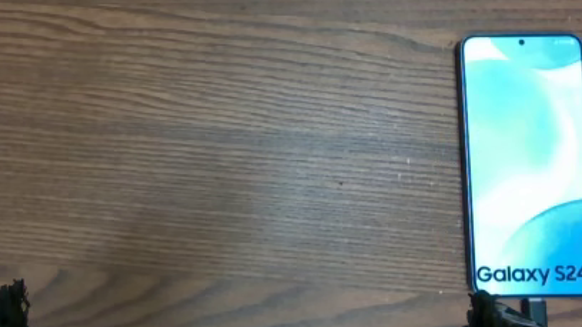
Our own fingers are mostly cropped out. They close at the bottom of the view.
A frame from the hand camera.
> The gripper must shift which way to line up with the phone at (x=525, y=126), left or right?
right
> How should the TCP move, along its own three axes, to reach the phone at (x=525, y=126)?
right: 0.165 m; down: 0.033 m; forward: 0.188 m
